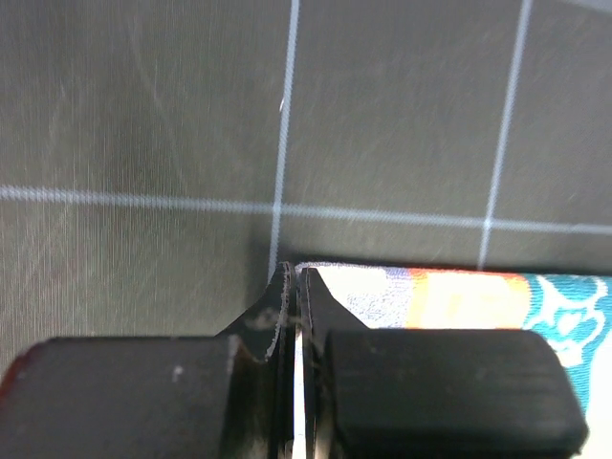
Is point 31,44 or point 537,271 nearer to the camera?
point 31,44

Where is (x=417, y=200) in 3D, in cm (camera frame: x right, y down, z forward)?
(5.0, -1.4, 17.0)

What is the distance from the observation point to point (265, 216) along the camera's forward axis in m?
0.155

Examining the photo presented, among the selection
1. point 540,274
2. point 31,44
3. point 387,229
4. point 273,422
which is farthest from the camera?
point 540,274

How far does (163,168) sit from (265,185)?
0.040 meters

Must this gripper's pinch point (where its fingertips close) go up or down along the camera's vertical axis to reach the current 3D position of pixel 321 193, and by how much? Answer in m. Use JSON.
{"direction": "up", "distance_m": 0.034}

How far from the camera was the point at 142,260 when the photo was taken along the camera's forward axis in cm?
14.6

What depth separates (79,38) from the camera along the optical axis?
12.8 cm

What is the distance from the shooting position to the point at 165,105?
0.454 feet

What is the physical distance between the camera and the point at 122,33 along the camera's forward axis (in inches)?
5.15

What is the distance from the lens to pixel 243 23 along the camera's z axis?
140mm

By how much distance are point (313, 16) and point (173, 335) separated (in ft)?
0.456

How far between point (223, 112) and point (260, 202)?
38 millimetres

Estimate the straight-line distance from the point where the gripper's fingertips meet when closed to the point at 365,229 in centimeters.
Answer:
3.9

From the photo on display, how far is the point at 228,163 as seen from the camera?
0.147 meters

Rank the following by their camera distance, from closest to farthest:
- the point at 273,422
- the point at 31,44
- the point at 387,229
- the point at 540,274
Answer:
the point at 273,422, the point at 31,44, the point at 387,229, the point at 540,274

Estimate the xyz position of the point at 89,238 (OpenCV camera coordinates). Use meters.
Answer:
(-0.082, 0.003, 0.140)

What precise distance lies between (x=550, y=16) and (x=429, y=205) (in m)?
0.102

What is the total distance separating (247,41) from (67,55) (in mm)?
62

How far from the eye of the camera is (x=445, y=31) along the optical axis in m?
0.159

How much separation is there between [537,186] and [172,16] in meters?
0.180

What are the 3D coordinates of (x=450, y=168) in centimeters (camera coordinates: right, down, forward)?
(6.6, -2.9, 17.1)

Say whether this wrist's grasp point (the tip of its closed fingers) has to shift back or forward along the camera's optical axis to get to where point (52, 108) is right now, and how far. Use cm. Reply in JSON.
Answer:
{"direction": "back", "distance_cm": 2.0}

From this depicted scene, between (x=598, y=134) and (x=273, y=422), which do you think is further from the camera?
(x=598, y=134)

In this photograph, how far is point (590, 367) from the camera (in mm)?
206

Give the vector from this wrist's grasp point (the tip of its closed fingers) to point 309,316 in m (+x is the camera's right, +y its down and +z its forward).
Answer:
(0.004, 0.003, -0.055)

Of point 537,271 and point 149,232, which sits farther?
point 537,271
